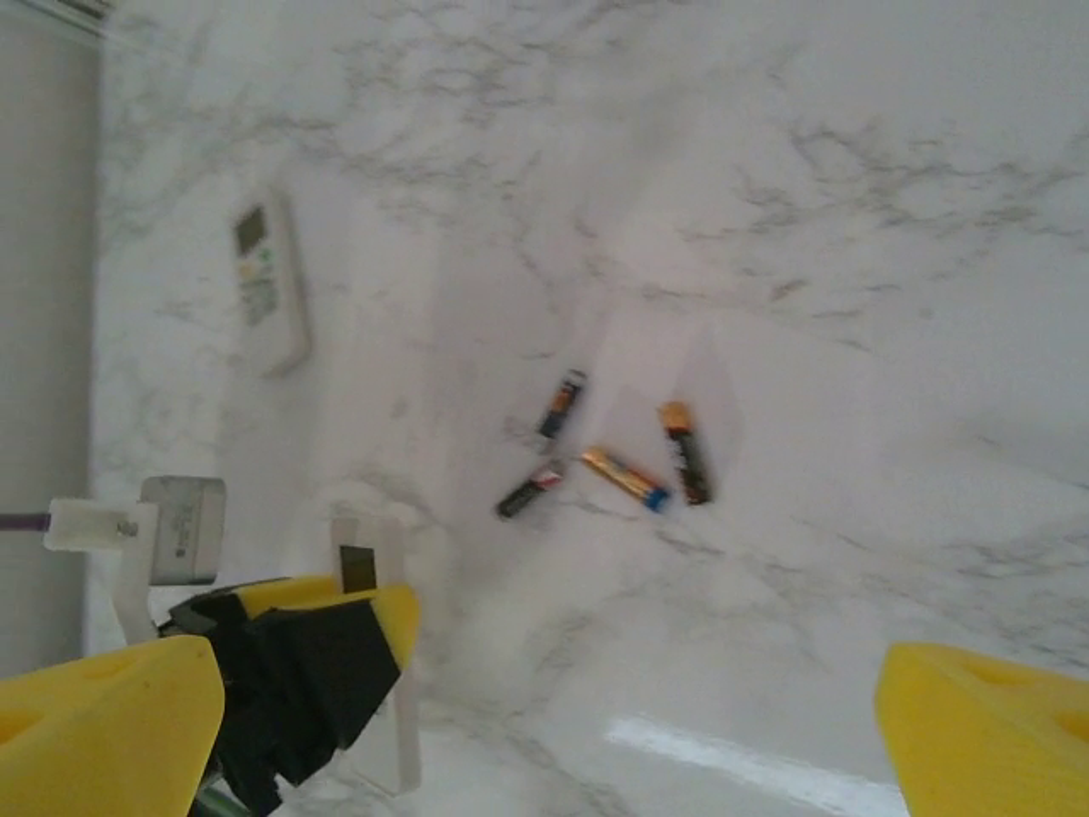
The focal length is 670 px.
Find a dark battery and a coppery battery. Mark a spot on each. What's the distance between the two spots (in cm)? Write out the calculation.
Dark battery: at (547, 477), depth ≈ 31.0 cm
Coppery battery: at (674, 416), depth ≈ 27.2 cm
Gap in the image plane ≈ 5.9 cm
Depth gap = 31.0 - 27.2 = 3.8 cm
Total distance = √(gap in the image plane² + depth gap²) = √(5.9² + 3.8²) = 7.0 cm
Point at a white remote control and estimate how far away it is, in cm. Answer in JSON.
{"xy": [274, 336], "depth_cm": 44.1}
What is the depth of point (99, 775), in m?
0.071
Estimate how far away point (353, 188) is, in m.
0.420
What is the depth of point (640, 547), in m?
0.288
